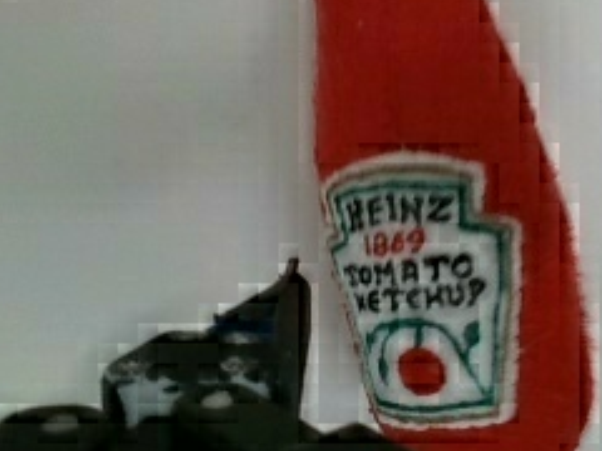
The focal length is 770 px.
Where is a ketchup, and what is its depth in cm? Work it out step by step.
Pixel: (425, 174)
Edge pixels: (323, 185), (543, 145)
Span in the image = sqrt((543 - 323)^2 + (185 - 145)^2) = 224 px
True span ≈ 5.1 cm
Depth = focal length * true span / span in the image = 770 * 5.1 / 224 = 17.5 cm
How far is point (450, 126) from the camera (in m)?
0.17
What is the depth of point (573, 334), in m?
0.18
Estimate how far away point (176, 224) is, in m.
0.22
